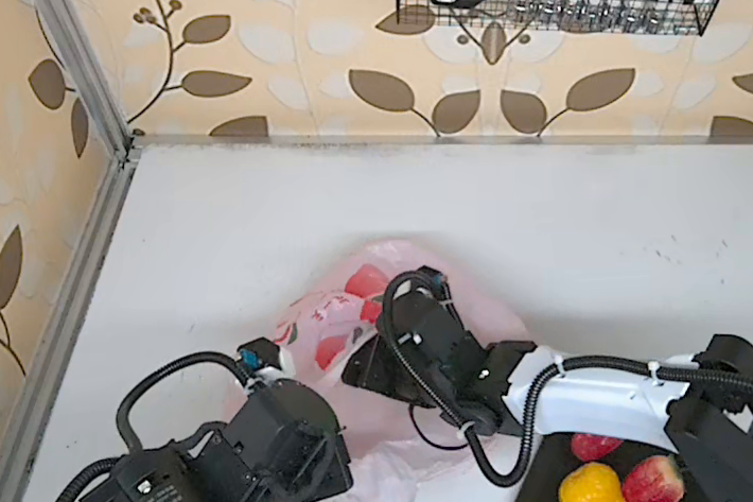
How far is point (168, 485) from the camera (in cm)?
51.2
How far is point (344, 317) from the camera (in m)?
0.86
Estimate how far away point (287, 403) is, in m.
0.55
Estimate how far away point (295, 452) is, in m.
0.56
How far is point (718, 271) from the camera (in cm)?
109.2
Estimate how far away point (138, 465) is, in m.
0.52
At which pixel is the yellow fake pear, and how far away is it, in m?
(590, 494), 0.814 m
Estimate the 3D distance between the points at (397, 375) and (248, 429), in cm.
27.4
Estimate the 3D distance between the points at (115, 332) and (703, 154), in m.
0.91
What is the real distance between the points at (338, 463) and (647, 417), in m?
0.26
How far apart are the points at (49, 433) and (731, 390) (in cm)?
78.7
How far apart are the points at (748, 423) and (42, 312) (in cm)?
93.5
